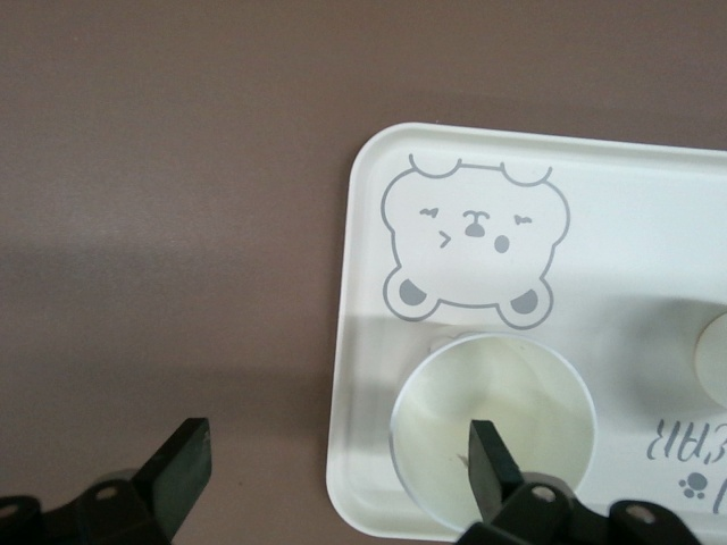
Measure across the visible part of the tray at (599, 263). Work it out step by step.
True size ≈ 20.2 cm
Edges: (339, 331), (699, 334)
Apparent size = sqrt((699 - 339)^2 + (334 - 331)^2) = 360 px
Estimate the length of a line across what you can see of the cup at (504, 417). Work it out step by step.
True size ≈ 8.9 cm
Edges: (393, 460), (586, 387)
Apparent size = sqrt((586 - 393)^2 + (460 - 387)^2) = 206 px
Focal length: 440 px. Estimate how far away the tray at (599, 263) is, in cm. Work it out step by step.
Depth = focal length * true size / apparent size = 440 * 20.2 / 360 = 24.7 cm
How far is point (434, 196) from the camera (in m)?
0.239
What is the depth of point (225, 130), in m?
0.240
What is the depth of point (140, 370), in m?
0.245
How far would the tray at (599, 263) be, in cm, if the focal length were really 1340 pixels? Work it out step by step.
Depth = focal length * true size / apparent size = 1340 * 20.2 / 360 = 75.2 cm
